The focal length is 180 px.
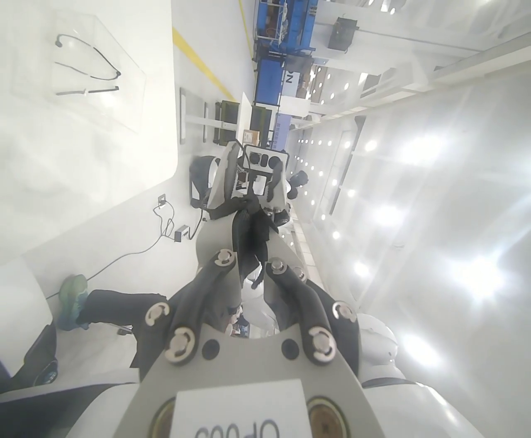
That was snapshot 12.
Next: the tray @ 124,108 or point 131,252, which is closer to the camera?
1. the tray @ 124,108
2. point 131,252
1
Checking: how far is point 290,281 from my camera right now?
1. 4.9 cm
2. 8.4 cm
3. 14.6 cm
2
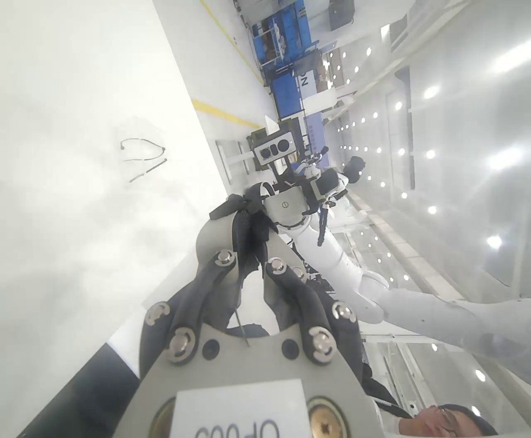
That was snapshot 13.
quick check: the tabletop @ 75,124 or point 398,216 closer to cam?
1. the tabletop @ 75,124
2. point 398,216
1
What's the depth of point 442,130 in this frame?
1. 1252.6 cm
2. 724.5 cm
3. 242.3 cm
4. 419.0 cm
4
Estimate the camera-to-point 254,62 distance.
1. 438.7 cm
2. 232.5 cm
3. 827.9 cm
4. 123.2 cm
1
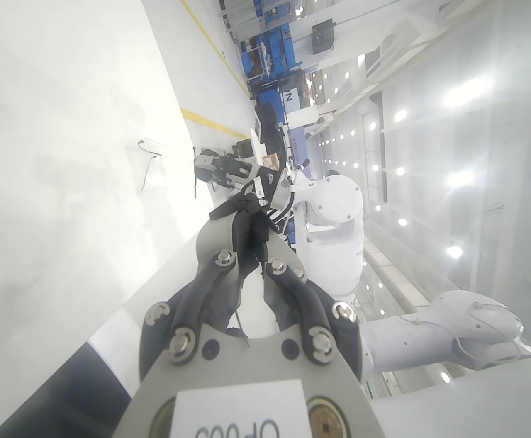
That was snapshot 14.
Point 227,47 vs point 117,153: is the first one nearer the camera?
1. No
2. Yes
1
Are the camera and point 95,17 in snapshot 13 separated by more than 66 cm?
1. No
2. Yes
1
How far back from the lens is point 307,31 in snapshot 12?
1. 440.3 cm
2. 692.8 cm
1
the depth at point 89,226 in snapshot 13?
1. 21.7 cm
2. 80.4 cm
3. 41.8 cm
1
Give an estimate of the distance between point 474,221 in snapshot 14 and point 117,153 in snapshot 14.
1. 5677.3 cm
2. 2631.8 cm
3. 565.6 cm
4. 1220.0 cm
3
